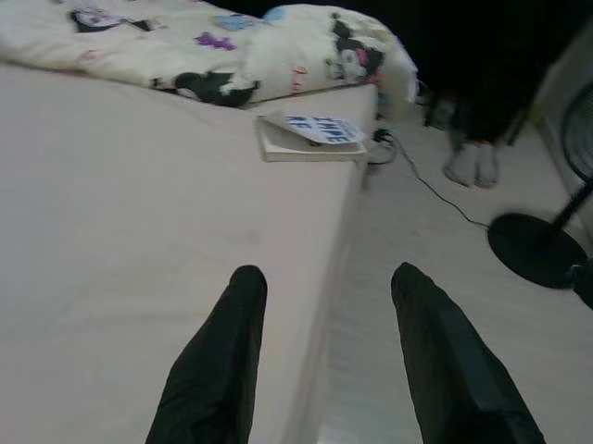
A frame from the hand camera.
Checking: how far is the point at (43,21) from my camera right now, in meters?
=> ~0.822 m
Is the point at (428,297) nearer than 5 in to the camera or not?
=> Yes
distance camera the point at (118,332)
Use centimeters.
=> ~42.1 cm
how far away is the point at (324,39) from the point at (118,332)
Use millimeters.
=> ~764 mm
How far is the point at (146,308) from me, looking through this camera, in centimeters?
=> ~44.5 cm
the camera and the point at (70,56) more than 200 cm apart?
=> No
